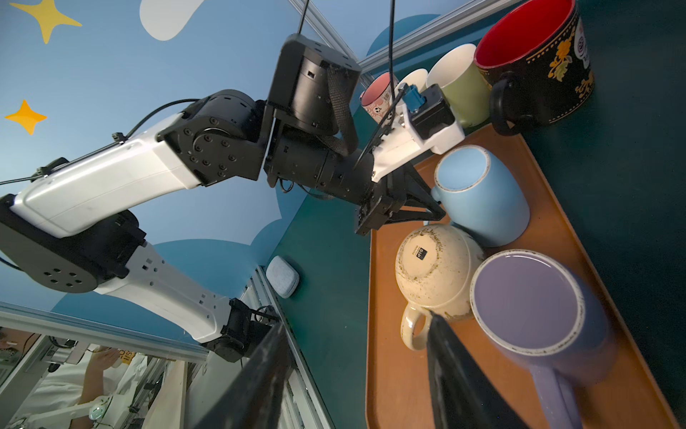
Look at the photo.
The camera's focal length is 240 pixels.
forward distance from the fingertips along the gripper's pointing direction to the blue mug at pixel (477, 191) - 15 cm
Hand cam up/down from the gripper's centerline for the green cup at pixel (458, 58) - up
fingertip-to-white mug at pixel (439, 258) distance - 18 cm
